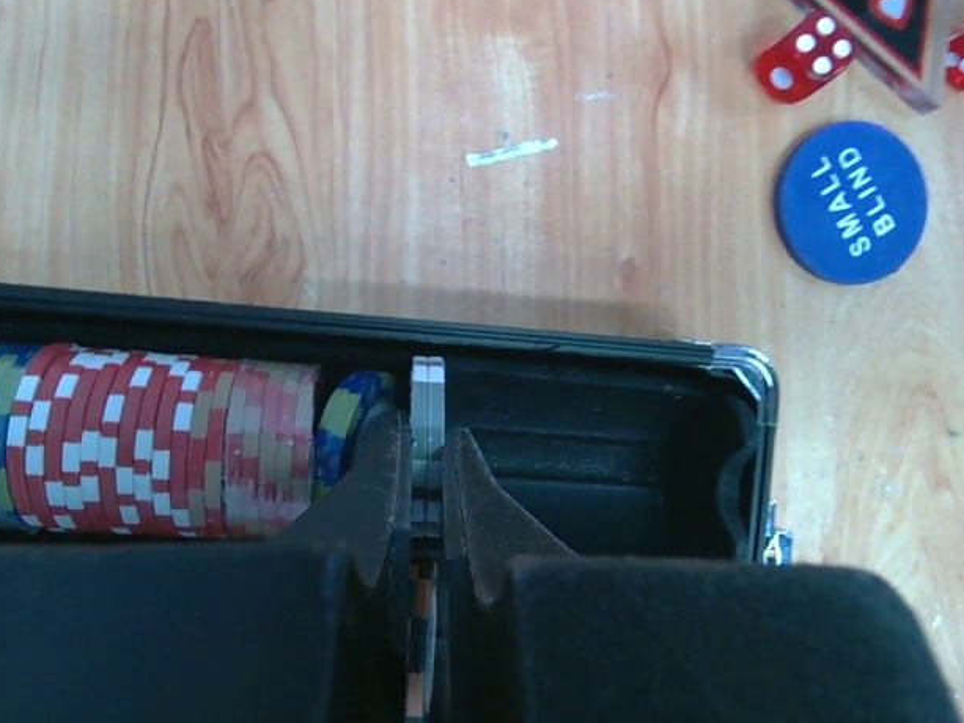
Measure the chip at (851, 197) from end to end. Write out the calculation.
Real span ≈ 4.7 cm
Edge pixels: (851, 121), (851, 283)
Apparent span = 283 − 121 = 162 px
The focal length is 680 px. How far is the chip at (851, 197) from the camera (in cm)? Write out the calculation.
Distance from the camera = focal length × real span ÷ apparent span = 680 × 4.7 ÷ 162 = 19.7 cm
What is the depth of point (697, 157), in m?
0.195
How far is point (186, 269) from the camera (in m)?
0.178
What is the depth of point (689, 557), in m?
0.172
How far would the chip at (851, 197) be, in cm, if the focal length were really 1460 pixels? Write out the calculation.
Distance from the camera = focal length × real span ÷ apparent span = 1460 × 4.7 ÷ 162 = 42.4 cm
